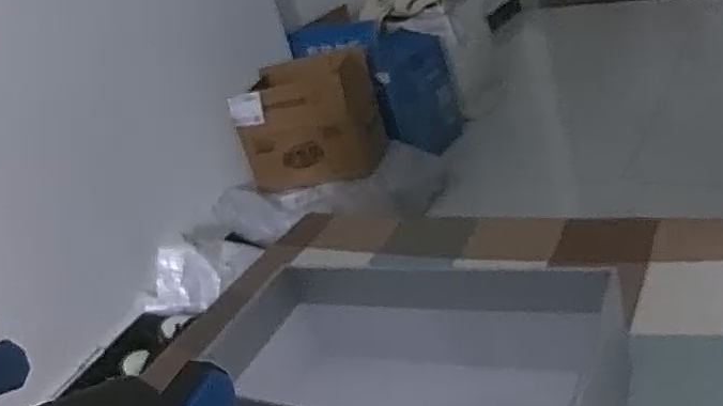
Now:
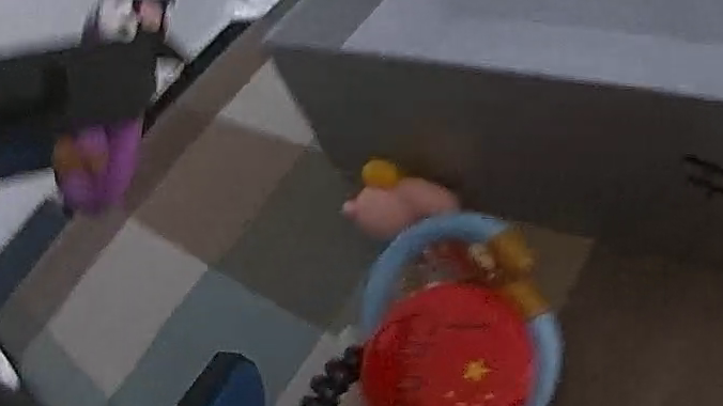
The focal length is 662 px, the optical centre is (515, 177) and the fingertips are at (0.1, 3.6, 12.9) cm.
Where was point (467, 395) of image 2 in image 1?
out of view
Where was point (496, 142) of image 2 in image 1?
out of view
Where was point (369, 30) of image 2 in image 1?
[253, 374]
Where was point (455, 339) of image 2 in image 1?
out of view
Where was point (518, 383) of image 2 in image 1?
out of view
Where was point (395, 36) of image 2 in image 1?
[271, 381]
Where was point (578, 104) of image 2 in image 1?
out of view
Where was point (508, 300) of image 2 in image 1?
out of view
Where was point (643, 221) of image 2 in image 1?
out of view
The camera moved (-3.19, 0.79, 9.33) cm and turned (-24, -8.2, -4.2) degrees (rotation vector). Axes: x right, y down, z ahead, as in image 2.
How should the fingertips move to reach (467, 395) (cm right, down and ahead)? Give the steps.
In image 1: out of view, so can't triangulate
Depth ~ 13.9 cm
Right of the camera ~ -1.0 cm
Down from the camera ~ 4.8 cm
From the fingertips = (right, down, depth) - fingertips = (-1.0, 4.8, 13.9) - (0.1, 3.6, 12.9) = (-1.1, 1.2, 1.0) cm
Between the fingers? maybe
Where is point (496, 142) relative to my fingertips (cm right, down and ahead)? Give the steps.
In image 1: out of view, so can't triangulate
Depth ~ 17.5 cm
Right of the camera = (x - centre x) * depth / focal length = (496 - 515) * 17.5 / 662 = -0.5 cm
Down from the camera = (y - centre y) * depth / focal length = (142 - 177) * 17.5 / 662 = -0.9 cm
From the fingertips = (right, down, depth) - fingertips = (-0.5, -0.9, 17.5) - (0.1, 3.6, 12.9) = (-0.6, -4.5, 4.6) cm
Between the fingers? no
